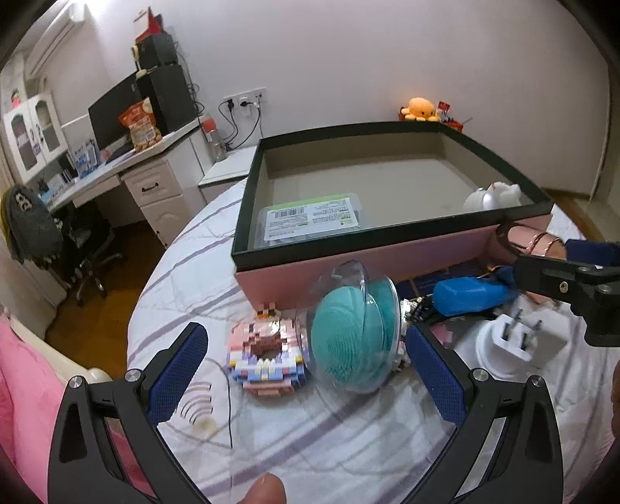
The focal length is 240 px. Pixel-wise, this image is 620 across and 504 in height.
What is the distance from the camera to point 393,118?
3.766 ft

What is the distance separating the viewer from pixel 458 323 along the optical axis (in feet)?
0.39

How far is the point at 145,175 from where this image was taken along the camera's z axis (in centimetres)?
85.8

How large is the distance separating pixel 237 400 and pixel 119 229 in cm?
240.1

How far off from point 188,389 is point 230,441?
0.05 meters

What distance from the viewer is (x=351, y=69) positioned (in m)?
0.97

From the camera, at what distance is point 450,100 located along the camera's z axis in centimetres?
100.4

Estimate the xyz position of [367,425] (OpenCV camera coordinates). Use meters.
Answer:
(0.035, 0.093, 0.103)

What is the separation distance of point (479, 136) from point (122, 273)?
266.5cm

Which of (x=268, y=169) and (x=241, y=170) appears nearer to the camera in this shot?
(x=268, y=169)

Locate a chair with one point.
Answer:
(77, 248)

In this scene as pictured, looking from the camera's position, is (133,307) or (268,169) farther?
(133,307)

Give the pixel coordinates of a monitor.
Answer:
[112, 115]

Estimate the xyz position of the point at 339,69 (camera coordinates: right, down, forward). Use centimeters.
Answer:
(18.7, -98.6, 97.4)

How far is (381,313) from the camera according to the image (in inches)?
4.29

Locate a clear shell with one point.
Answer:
[352,333]

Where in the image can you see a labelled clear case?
(310, 221)

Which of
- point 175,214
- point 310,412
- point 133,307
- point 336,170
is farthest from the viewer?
point 133,307

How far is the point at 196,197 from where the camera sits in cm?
106.7

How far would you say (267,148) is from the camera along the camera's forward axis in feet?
1.00

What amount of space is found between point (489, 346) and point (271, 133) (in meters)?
1.42
